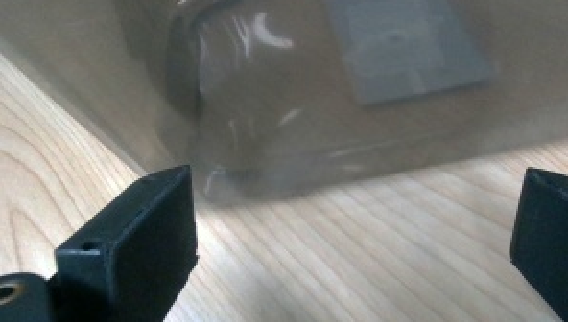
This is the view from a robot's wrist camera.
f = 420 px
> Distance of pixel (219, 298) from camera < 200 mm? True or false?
true
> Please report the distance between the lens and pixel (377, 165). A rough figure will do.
141 mm
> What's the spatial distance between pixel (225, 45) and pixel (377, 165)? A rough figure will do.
94 mm
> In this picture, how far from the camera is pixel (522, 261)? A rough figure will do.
92 mm
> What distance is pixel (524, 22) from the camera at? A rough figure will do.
168 mm
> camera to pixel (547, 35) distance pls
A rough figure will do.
162 mm
